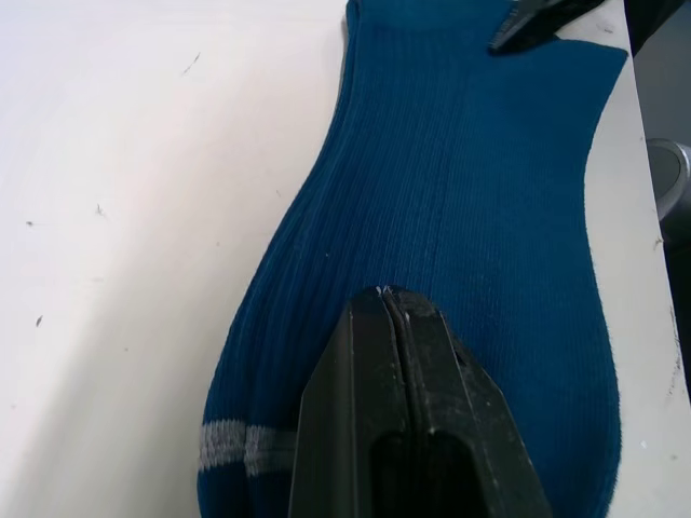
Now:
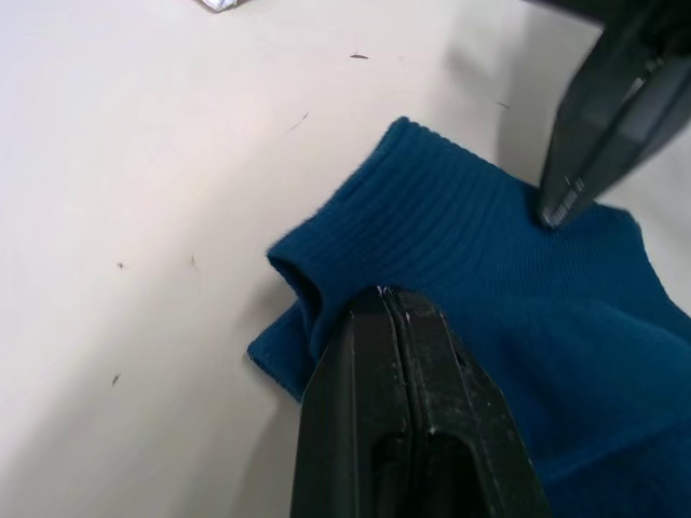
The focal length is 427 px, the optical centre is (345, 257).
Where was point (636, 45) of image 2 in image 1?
out of view
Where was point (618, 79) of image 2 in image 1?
out of view
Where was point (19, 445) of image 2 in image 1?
out of view
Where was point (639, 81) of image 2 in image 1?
out of view
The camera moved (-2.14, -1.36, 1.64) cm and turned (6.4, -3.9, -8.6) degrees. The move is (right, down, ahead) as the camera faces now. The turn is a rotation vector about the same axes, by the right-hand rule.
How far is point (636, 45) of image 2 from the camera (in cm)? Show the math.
Match in image 1: out of view, so can't triangulate
Depth: about 11.8 cm
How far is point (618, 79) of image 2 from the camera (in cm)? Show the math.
Match in image 1: out of view, so can't triangulate
Depth: about 11.9 cm
